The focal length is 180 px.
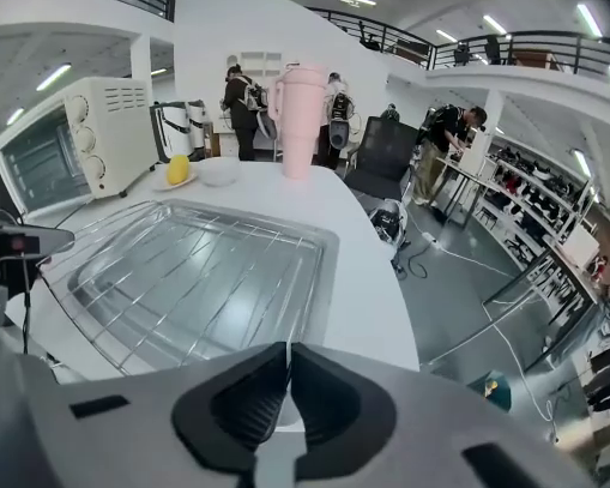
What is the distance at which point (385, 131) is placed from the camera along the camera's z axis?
58.48 inches

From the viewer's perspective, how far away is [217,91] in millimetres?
2464

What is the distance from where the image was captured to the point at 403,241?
147.9cm

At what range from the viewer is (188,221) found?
0.262 m

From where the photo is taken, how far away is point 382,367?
0.226ft

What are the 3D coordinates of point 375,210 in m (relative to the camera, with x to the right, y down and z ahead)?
(0.577, -0.275, 1.431)

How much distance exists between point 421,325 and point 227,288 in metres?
1.289

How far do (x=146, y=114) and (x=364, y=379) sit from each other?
2.263 ft

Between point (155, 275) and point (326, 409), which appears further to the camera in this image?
point (155, 275)

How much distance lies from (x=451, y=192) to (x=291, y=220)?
339.1 centimetres

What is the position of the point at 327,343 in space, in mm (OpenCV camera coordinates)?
(22, 91, 152)

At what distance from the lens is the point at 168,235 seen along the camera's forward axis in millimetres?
231

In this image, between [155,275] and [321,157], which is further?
[321,157]

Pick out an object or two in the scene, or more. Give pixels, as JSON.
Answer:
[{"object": "baking tray", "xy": [318, 266]}, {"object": "wire rack", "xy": [191, 276]}]

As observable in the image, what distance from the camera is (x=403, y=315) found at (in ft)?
0.604

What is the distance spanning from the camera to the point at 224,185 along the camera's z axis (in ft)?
1.218

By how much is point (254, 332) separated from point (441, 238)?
7.907 feet
